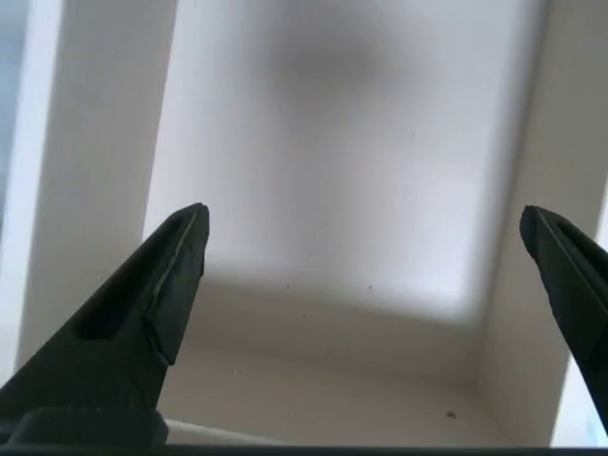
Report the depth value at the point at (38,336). 28.2 centimeters
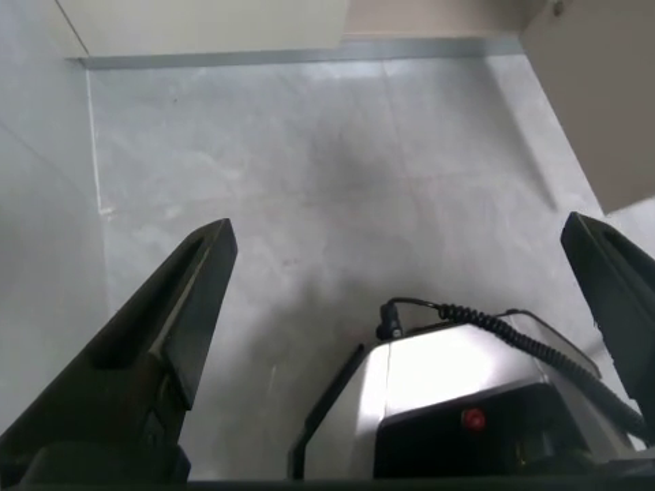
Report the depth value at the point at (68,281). 60.8 centimeters
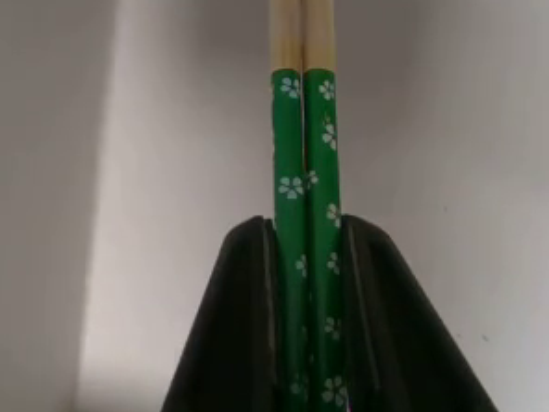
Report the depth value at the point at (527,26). 23.0 centimeters
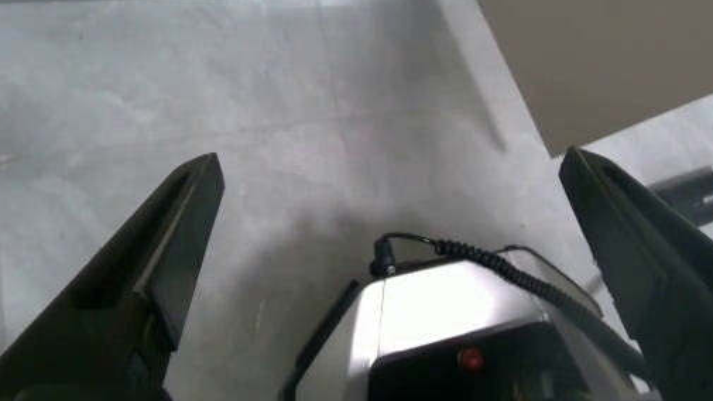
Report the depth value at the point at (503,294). 58.1 centimeters
